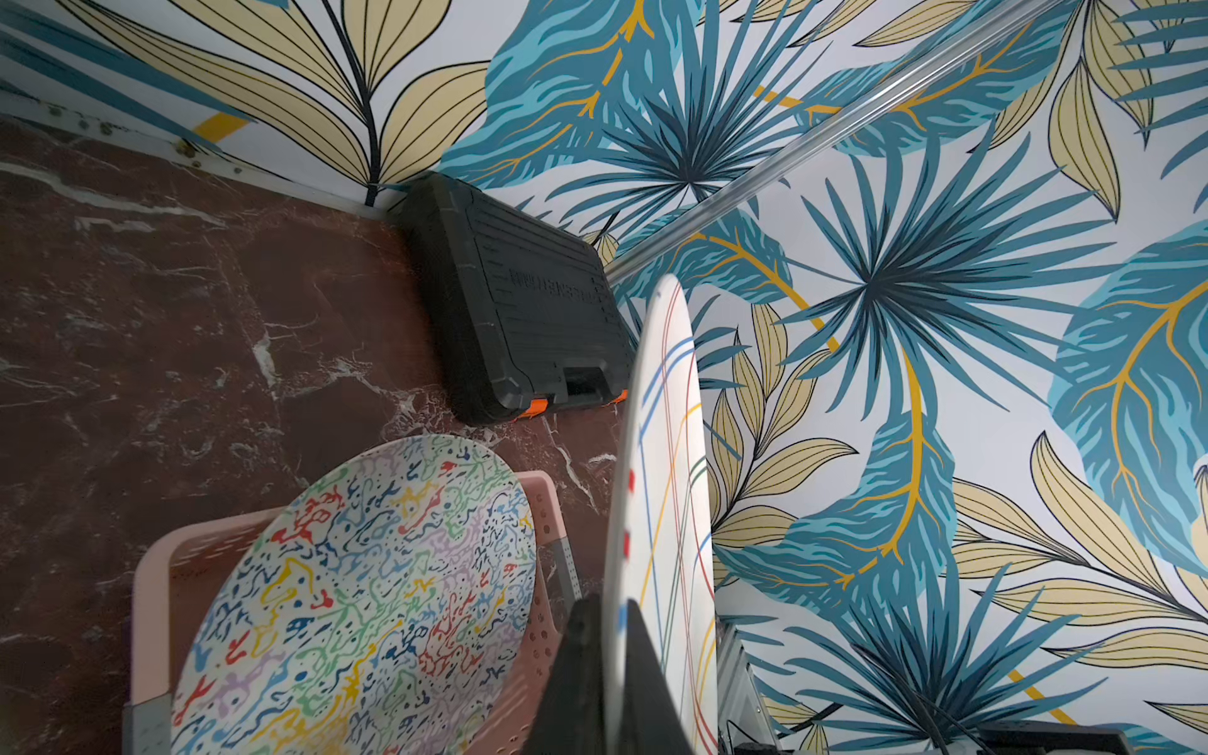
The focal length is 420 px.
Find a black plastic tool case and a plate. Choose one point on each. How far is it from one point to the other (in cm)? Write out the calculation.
Black plastic tool case: pixel (518, 297), depth ~ 52.1 cm
Plate: pixel (362, 630), depth ~ 27.9 cm
Difference across the image ~ 25.4 cm
Depth difference = 52.1 - 27.9 = 24.2 cm
Straight-line distance = sqrt(difference across the image**2 + depth difference**2) = sqrt(25.4**2 + 24.2**2) = 35.1 cm
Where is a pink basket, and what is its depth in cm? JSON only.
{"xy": [190, 559], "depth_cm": 22.0}
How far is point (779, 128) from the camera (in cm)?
71.0
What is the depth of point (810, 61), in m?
0.59
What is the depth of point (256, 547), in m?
0.22
